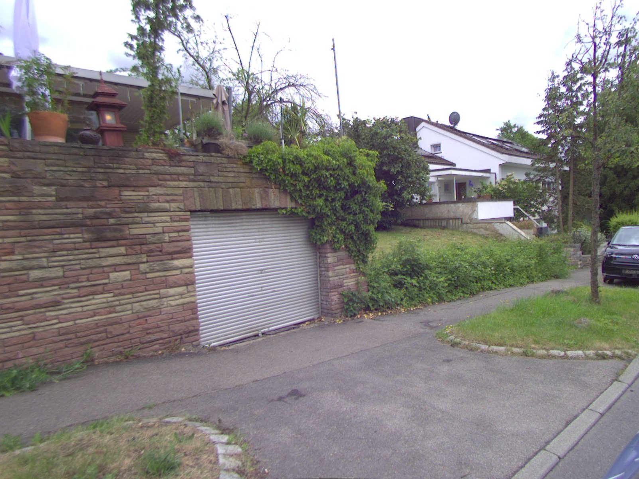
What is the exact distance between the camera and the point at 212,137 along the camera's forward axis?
20.1ft

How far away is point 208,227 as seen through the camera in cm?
597

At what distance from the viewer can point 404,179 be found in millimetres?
16073

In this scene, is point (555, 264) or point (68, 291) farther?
point (555, 264)

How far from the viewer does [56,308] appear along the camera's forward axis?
14.8 feet

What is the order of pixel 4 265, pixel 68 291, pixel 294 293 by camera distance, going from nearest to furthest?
pixel 4 265, pixel 68 291, pixel 294 293

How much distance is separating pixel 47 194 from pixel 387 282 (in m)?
6.68

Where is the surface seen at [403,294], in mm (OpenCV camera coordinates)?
(1744, 1104, 8209)

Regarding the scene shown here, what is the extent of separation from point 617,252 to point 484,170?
1262 cm

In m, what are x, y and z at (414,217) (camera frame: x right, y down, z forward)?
(4.84, -1.06, 19.96)

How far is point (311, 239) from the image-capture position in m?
7.29

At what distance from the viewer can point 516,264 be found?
12382mm

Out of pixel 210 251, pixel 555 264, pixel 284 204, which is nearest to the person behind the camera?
pixel 210 251

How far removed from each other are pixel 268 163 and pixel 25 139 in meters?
3.12

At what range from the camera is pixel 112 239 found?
491 centimetres

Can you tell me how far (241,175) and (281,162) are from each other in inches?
28.4

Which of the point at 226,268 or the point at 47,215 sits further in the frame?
the point at 226,268

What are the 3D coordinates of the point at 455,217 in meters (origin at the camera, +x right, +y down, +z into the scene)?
(6.33, -0.98, 18.17)

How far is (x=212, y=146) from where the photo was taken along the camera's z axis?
19.4 feet

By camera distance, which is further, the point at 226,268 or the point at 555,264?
the point at 555,264

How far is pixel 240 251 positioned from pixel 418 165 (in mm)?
12479

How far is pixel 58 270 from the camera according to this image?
455 centimetres

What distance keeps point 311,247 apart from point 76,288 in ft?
12.4
